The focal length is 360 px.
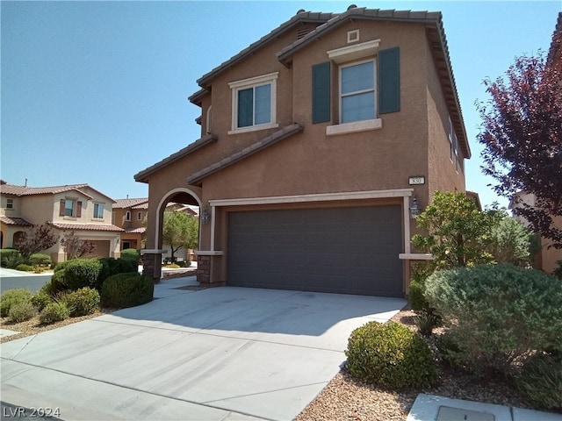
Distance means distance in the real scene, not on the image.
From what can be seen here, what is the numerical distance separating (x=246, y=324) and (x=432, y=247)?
3880 mm

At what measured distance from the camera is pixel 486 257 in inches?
254

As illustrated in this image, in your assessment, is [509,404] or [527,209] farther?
[527,209]

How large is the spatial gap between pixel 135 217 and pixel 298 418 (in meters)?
45.2

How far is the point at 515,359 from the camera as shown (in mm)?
4270

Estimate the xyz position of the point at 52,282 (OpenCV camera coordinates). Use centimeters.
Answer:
(-626, 198, 988)

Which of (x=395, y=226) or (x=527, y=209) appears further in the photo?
(x=395, y=226)

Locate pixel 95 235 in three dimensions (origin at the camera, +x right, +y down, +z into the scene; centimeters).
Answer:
(-1966, 265, 3819)

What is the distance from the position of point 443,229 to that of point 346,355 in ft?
10.4

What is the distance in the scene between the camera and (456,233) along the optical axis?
6582 millimetres

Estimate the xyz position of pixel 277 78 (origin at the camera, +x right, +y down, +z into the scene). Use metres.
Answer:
(-0.14, -4.73, 12.92)

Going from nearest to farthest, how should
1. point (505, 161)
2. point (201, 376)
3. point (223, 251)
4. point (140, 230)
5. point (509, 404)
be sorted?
point (509, 404), point (201, 376), point (505, 161), point (223, 251), point (140, 230)

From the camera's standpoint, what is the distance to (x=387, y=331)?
15.9 ft

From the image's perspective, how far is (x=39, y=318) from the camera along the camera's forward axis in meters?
8.44

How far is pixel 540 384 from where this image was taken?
374 cm

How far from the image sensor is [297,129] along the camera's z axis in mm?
10977

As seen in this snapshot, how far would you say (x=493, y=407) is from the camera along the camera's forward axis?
3785 millimetres

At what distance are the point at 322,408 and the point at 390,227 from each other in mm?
6776

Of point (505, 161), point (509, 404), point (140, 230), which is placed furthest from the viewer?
point (140, 230)

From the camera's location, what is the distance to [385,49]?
33.5 feet

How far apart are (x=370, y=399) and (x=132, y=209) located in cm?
4530

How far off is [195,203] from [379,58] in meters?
9.44
